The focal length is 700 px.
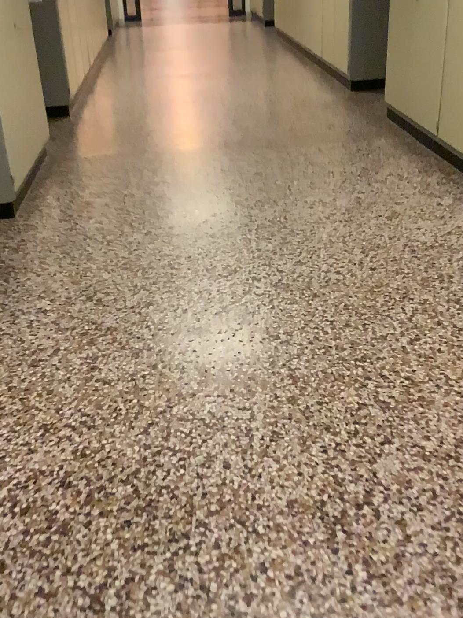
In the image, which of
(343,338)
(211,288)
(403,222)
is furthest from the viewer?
(403,222)

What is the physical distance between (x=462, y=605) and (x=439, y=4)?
12.2 feet

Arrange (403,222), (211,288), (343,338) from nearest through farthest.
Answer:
(343,338) → (211,288) → (403,222)

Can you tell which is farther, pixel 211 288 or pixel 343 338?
pixel 211 288

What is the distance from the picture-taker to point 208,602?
1631 mm

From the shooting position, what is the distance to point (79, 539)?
71.3 inches

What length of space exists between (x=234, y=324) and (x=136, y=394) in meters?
0.55

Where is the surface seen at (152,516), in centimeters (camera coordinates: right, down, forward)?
(-21, 54, 187)

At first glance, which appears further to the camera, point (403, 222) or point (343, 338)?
point (403, 222)

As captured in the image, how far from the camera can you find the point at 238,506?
6.21 feet

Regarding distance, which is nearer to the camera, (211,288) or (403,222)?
(211,288)

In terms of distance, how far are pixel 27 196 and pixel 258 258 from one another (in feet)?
5.69

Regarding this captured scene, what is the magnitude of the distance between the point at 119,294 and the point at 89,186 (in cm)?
160

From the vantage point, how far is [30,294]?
304 cm

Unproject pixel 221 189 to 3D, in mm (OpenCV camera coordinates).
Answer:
(-59, -726, 4234)

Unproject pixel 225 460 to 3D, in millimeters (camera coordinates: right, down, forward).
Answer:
(-19, 435, 2062)

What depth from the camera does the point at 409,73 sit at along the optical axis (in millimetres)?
4831

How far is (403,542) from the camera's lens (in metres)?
1.77

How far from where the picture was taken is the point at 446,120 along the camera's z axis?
4302 mm

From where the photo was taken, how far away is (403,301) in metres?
2.85

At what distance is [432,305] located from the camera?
2.82 m

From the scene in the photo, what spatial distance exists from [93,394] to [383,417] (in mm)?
954

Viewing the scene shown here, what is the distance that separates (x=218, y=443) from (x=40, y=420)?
1.93 feet
